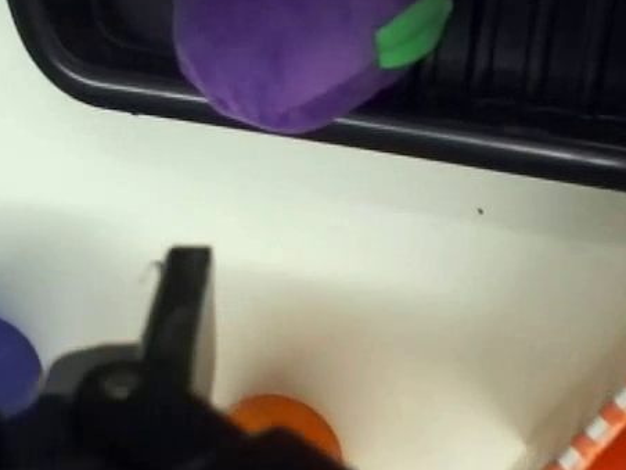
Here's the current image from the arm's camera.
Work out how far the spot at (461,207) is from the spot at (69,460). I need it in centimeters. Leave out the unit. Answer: 24.9
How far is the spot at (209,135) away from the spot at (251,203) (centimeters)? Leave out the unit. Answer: 2.9
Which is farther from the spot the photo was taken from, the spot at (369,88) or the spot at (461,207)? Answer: spot at (461,207)
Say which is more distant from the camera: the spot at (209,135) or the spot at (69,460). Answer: spot at (209,135)
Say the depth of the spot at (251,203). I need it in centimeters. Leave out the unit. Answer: 36.5
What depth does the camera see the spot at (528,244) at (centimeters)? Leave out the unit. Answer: 34.5
